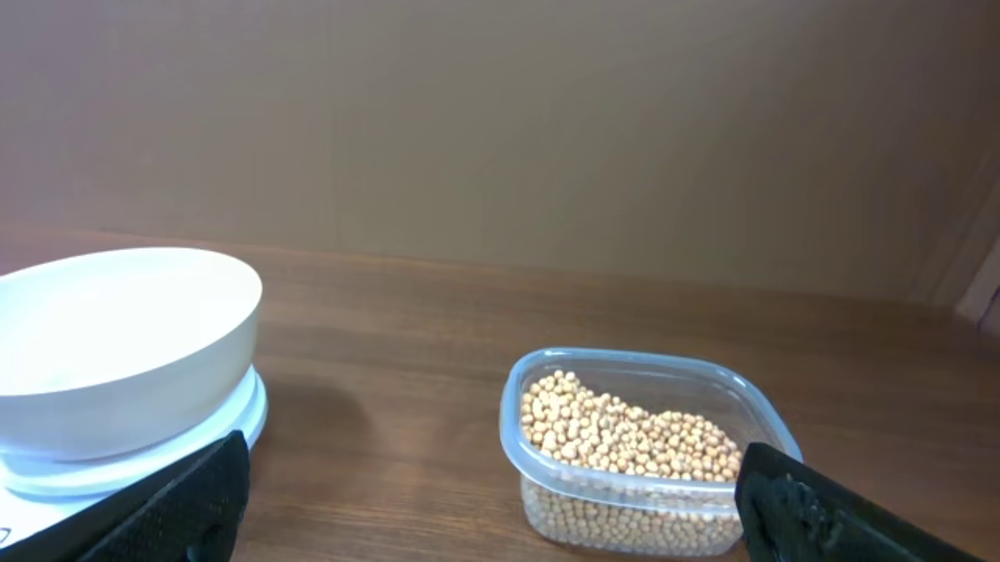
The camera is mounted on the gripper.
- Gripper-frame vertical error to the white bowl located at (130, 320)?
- down 10.6 centimetres
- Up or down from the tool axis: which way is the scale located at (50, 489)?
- down
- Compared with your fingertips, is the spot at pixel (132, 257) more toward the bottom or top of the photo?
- top
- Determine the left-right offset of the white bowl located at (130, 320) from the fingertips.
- left 26.5 centimetres
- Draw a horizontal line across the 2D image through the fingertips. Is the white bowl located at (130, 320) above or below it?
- above
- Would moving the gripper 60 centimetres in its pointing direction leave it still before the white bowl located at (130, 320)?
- no
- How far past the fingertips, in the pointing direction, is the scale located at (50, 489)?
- 11.7 centimetres
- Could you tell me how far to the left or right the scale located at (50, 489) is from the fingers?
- left 22.9 centimetres
